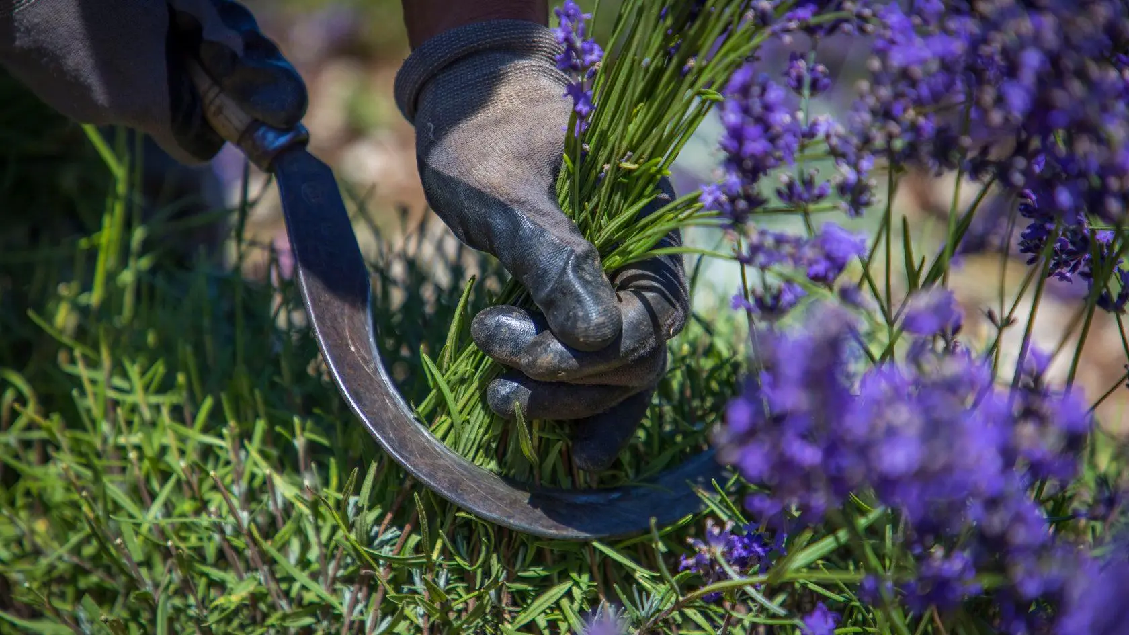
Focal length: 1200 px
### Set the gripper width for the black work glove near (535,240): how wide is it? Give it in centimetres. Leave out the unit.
9.7

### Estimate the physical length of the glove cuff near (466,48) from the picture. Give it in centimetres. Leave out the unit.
8.3

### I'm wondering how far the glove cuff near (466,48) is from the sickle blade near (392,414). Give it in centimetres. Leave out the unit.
19.0

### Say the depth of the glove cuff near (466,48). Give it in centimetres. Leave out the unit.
61.5

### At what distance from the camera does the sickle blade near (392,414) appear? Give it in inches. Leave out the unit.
23.5

